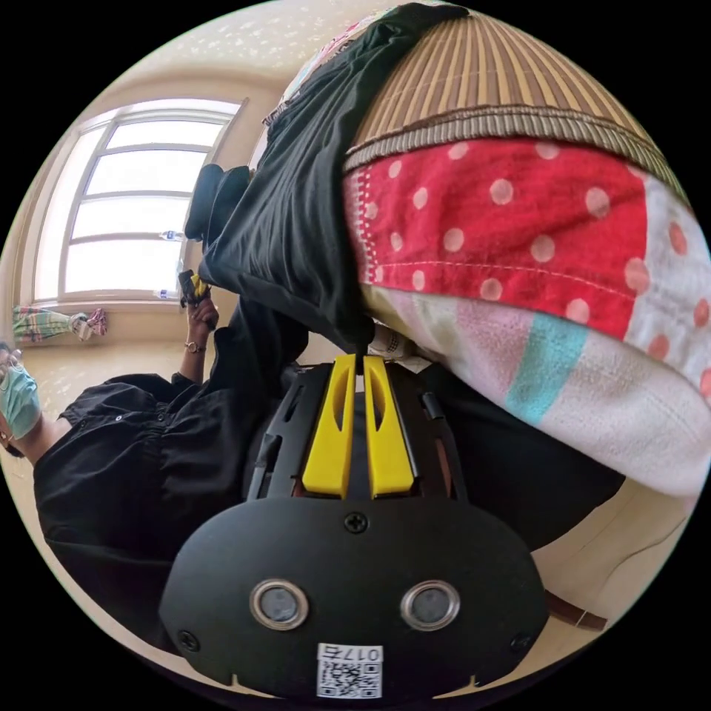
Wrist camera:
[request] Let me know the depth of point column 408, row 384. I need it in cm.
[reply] 9.7 centimetres
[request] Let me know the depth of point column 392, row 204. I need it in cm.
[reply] 8.4 centimetres
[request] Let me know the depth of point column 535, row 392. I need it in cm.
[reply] 7.5 centimetres
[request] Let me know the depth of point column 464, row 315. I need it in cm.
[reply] 8.6 centimetres
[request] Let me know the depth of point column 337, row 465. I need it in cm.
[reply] 6.5 centimetres
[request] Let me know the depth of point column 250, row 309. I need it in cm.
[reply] 56.7 centimetres
